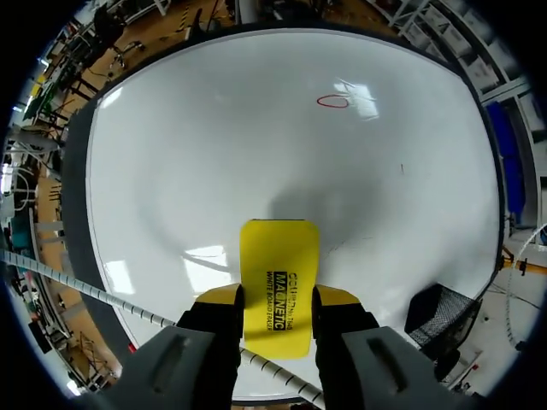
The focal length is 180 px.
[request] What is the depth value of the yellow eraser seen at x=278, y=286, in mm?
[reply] ~105 millimetres
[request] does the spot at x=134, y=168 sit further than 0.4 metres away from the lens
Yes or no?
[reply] no
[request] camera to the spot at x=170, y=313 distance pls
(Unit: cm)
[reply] ~17.1 centimetres
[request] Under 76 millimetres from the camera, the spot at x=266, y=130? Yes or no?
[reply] no
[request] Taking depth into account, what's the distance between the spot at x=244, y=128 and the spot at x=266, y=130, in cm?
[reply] ~2.3 centimetres
